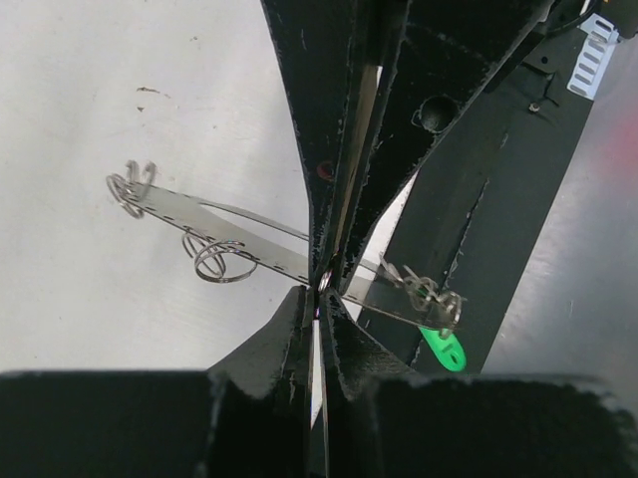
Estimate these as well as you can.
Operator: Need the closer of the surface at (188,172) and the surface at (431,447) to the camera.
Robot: surface at (431,447)
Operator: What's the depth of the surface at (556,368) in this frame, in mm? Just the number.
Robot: 404
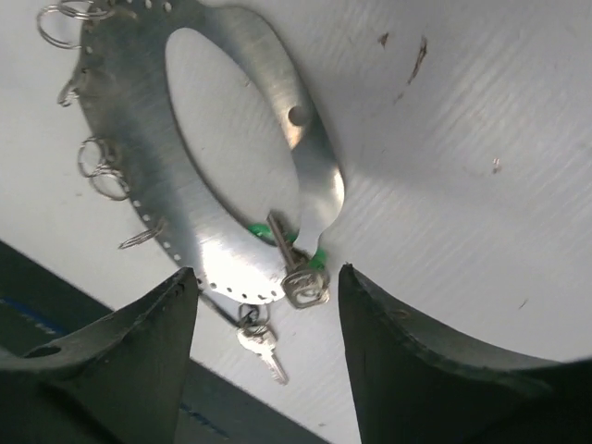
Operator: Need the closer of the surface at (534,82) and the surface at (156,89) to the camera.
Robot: surface at (534,82)
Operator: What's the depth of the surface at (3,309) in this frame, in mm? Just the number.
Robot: 304
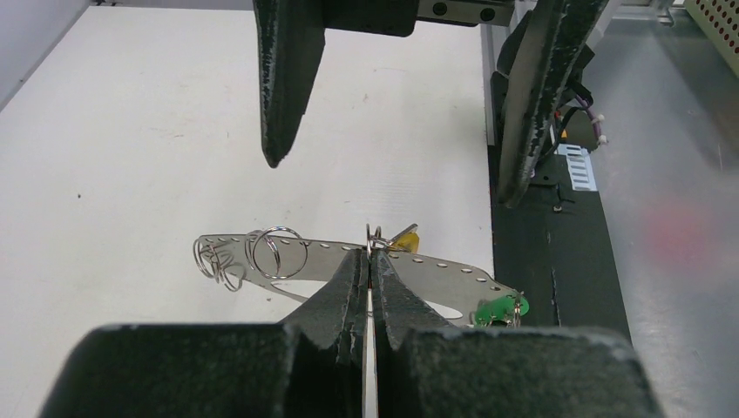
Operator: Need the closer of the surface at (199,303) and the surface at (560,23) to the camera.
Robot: surface at (560,23)
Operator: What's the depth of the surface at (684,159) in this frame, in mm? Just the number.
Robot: 473
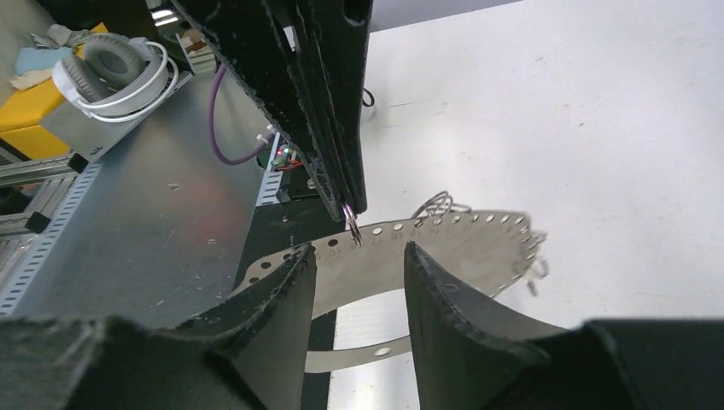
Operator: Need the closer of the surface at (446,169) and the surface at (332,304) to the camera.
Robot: surface at (332,304)
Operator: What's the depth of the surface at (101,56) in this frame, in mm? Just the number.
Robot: 692
